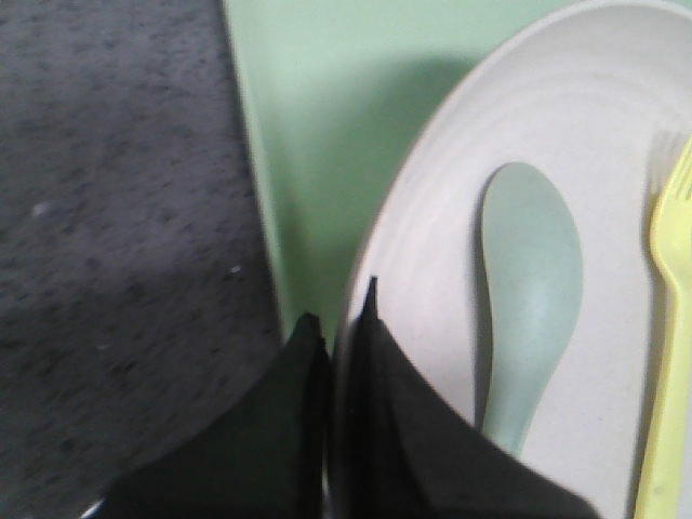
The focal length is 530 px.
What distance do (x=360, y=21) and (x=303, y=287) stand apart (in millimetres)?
120

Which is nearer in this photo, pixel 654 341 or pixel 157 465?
pixel 157 465

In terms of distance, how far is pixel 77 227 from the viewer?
17.2 centimetres

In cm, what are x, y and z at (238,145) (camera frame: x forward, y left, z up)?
(20.1, 4.1, 3.4)

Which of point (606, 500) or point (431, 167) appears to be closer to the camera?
point (431, 167)

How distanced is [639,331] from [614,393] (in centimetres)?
2.6

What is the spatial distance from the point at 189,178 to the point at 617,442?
0.618ft

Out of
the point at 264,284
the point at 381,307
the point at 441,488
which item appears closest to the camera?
the point at 441,488

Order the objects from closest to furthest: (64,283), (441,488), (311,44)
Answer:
(441,488) < (64,283) < (311,44)

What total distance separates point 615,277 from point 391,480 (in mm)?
168

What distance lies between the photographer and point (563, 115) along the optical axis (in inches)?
7.21

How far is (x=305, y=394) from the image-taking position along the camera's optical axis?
0.087 metres

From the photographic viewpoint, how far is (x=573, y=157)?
0.627 feet

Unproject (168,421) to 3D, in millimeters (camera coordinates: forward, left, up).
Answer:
(173, 58, -60)

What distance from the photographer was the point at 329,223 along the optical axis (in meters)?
0.209

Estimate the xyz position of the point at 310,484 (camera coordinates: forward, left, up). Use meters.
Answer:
(0.080, 0.005, -0.037)

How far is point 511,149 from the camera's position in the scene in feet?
0.581

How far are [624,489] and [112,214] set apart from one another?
214mm

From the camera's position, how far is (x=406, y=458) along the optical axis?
6.7cm

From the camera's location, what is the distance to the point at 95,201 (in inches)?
6.91

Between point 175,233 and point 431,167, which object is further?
point 175,233

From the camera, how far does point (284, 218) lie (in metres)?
0.201
